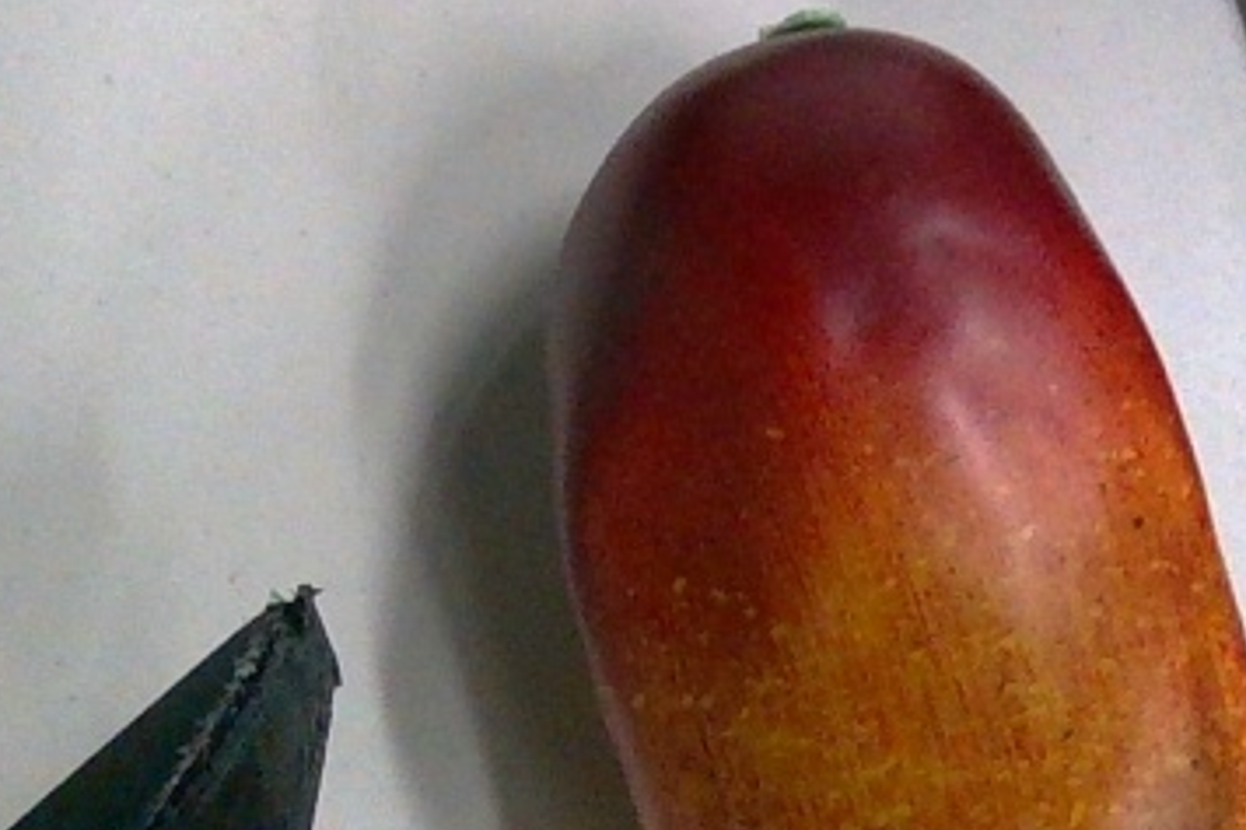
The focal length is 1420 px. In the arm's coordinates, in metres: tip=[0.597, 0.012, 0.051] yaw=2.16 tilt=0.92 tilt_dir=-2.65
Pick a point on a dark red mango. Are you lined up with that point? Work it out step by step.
Dark red mango: pixel (908, 548)
Spot straight below the gripper: (869, 629)
Offset right in the picture ≈ 0.003 m
Offset up in the picture ≈ 0.005 m
Picture right, in the arm's axes = (cos(yaw), sin(yaw)) = (cos(2.16), sin(2.16)) = (-0.556, 0.831)
Picture up, in the arm's axes = (-sin(yaw), cos(yaw)) = (-0.831, -0.556)
Move = offset right × picture right + offset up × picture up = 0.003 × (-0.556, 0.831) + 0.005 × (-0.831, -0.556) = (-0.006, 0.000) m
Goal = tip + move = (0.597, 0.012) + (-0.006, 0.000) = (0.591, 0.012) m
Length of the move = √((-0.006)² + 0.000²) = 0.006 m
Lined up (within 0.02 m)? 0.006 < 0.02, so yes
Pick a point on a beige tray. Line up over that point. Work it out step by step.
Beige tray: pixel (29, 131)
Spot straight below the gripper: (869, 629)
Offset right in the picture ≈ -0.090 m
Offset up in the picture ≈ 0.067 m
Picture right, in the arm's axes = (cos(yaw), sin(yaw)) = (cos(2.16), sin(2.16)) = (-0.556, 0.831)
Picture up, in the arm's axes = (-sin(yaw), cos(yaw)) = (-0.831, -0.556)
Move = offset right × picture right + offset up × picture up = -0.090 × (-0.556, 0.831) + 0.067 × (-0.831, -0.556) = (-0.006, -0.112) m
Goal = tip + move = (0.597, 0.012) + (-0.006, -0.112) = (0.591, -0.100) m
Length of the move = √((-0.006)² + (-0.112)²) = 0.112 m
Already lined up (within 0.02 m)? 0.112 ≥ 0.02, so no
